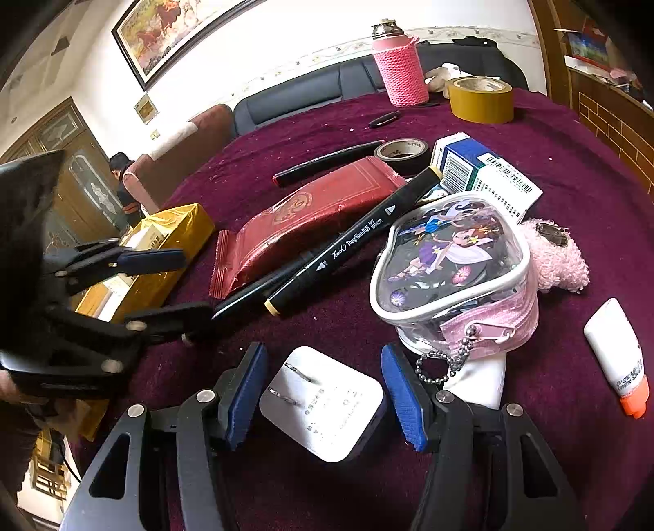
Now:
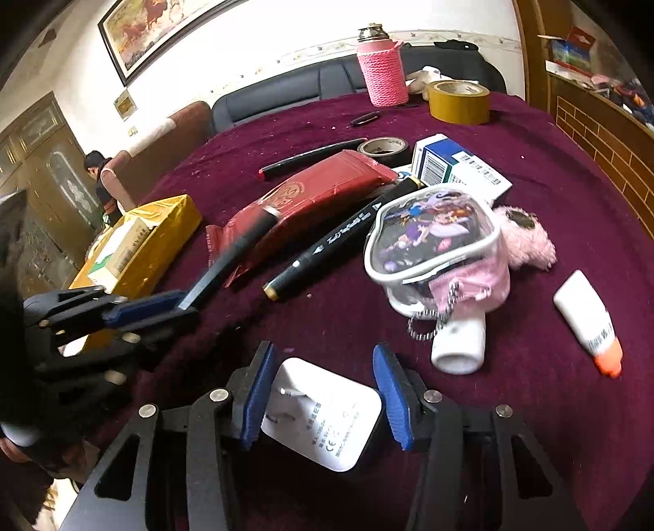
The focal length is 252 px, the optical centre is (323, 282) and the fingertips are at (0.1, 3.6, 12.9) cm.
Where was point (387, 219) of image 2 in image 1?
[400, 236]
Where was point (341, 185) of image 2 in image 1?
[349, 200]
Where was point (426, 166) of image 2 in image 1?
[447, 169]
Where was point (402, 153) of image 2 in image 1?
[422, 156]
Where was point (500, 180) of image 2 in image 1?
[531, 188]
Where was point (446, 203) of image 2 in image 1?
[467, 217]
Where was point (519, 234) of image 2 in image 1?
[550, 252]
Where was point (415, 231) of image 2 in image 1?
[429, 254]
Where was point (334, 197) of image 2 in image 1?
[341, 211]
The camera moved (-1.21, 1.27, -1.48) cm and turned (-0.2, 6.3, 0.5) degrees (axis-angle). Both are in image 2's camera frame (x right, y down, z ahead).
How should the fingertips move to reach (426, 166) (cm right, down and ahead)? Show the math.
Match in image 1: (447, 169)
Lens distortion: too large to triangulate
Depth by eye ≈ 17.2 cm
Right of the camera ≈ 8.2 cm
Down from the camera ≈ -9.1 cm
Offset = (right, down, depth) - fingertips = (8.2, -9.1, 17.2) - (0.1, 3.6, 12.9) = (8.1, -12.7, 4.3) cm
Is that point where the fingertips would close? no
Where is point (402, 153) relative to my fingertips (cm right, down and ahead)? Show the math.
Match in image 1: (422, 156)
Lens distortion: too large to triangulate
Depth by eye ≈ 23.1 cm
Right of the camera ≈ 8.4 cm
Down from the camera ≈ -13.6 cm
Offset = (right, down, depth) - fingertips = (8.4, -13.6, 23.1) - (0.1, 3.6, 12.9) = (8.3, -17.2, 10.2) cm
Is that point where the fingertips would close? no
